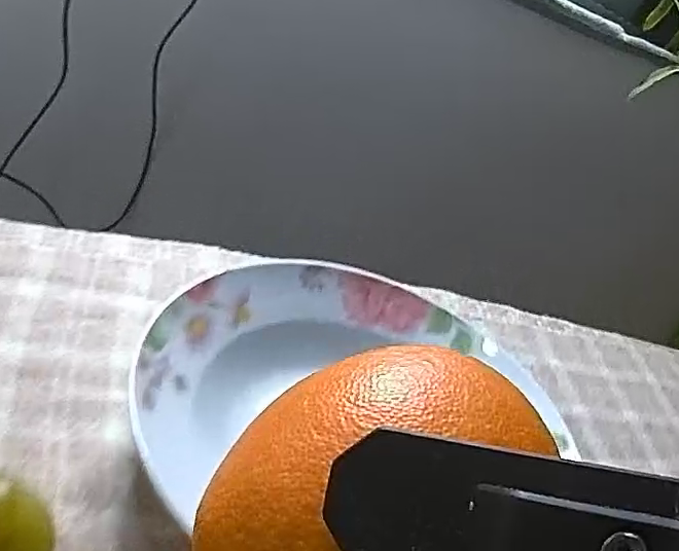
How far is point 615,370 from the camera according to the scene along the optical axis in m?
0.39

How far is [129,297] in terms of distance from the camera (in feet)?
0.93

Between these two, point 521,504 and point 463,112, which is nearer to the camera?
point 521,504

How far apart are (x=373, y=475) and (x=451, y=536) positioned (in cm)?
1.2

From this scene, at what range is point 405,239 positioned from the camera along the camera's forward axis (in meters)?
0.71

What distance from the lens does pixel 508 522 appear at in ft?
0.20

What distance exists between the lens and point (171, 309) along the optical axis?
0.23 meters

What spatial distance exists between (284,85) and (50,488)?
457 mm

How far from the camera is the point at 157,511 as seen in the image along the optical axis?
197 millimetres

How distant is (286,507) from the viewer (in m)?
0.09

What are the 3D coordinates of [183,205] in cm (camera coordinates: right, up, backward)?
(-15.6, 7.5, -62.5)

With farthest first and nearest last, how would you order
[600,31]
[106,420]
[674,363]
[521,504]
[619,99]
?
[619,99]
[600,31]
[674,363]
[106,420]
[521,504]

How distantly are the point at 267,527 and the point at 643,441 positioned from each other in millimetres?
317

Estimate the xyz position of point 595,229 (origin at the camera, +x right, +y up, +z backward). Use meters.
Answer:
(0.318, 0.068, -0.756)

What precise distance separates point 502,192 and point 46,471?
0.60 meters

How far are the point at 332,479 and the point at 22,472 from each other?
0.529ft

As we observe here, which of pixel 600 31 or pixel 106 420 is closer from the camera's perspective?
pixel 106 420

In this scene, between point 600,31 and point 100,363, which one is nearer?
point 100,363

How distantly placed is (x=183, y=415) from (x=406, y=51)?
465 millimetres

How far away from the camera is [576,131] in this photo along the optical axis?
66.2 cm

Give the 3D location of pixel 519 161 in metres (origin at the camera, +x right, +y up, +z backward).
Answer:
(0.193, 0.130, -0.673)

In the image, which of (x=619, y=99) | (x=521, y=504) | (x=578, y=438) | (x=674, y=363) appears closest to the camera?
(x=521, y=504)

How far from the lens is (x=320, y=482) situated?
0.293 feet
